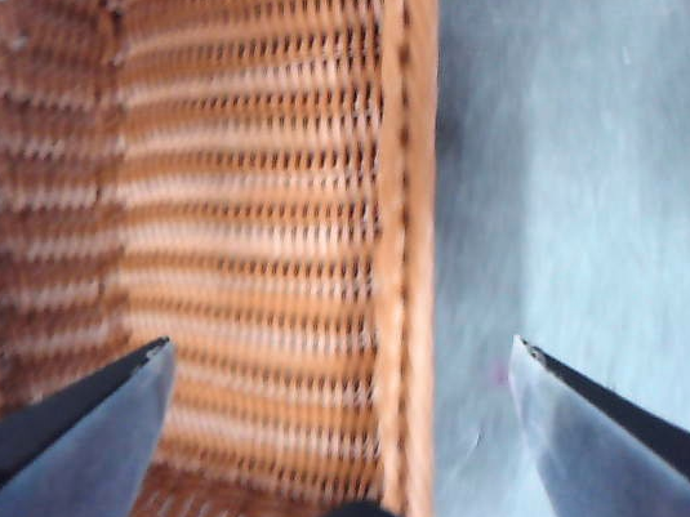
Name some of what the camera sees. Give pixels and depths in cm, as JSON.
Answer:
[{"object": "brown wicker basket", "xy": [253, 190], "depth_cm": 23.7}]

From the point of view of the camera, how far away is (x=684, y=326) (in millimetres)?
190

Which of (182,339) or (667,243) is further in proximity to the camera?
(182,339)

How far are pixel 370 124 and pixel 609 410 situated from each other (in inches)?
6.13

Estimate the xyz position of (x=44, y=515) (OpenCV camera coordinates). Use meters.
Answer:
(-0.027, 0.023, 0.053)

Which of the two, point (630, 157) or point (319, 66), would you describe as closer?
point (630, 157)

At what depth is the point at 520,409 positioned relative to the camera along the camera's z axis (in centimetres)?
10.4

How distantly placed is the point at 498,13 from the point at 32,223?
0.189 m

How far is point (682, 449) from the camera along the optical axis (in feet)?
0.223

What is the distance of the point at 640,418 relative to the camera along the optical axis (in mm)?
76

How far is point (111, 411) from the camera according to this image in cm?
8.2

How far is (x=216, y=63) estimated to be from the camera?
0.763 feet

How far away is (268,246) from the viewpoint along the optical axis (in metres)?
0.240

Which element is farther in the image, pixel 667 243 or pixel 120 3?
pixel 120 3

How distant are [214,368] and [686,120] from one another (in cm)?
20.3

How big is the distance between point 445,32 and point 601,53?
0.173ft

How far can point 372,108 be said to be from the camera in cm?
21.2

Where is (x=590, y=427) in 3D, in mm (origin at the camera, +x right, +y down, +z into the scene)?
(34, 23, 80)
